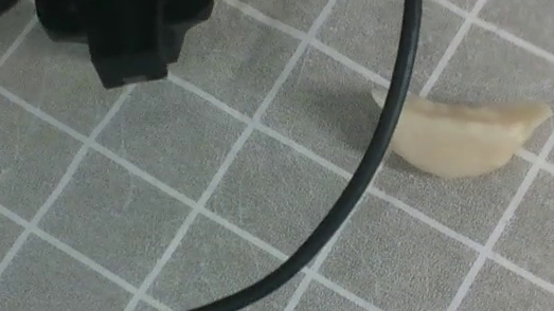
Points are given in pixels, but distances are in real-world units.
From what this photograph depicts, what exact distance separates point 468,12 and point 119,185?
0.149 metres

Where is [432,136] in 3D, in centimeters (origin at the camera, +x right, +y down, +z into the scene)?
(5.4, -0.6, 34.1)

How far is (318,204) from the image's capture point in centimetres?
35.4

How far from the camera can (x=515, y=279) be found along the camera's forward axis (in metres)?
0.344

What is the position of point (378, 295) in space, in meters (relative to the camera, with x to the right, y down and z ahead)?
(0.036, 0.050, 0.341)

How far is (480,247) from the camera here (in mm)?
348

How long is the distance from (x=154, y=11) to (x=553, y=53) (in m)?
0.161

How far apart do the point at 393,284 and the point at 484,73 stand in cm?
8.9

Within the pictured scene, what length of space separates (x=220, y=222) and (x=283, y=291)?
3.5 cm

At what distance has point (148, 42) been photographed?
30.6 centimetres

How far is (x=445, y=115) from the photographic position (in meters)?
0.344

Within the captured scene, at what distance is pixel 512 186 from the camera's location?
0.357m

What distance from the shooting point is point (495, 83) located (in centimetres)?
37.1

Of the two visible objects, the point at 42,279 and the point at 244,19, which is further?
the point at 244,19

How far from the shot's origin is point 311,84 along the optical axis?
0.371 metres

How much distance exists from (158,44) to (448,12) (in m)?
0.128

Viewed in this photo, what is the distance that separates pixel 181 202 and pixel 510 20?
5.63 inches

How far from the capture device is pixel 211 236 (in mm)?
350

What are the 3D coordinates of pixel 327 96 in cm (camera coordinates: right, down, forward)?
(1.9, -2.2, 36.9)
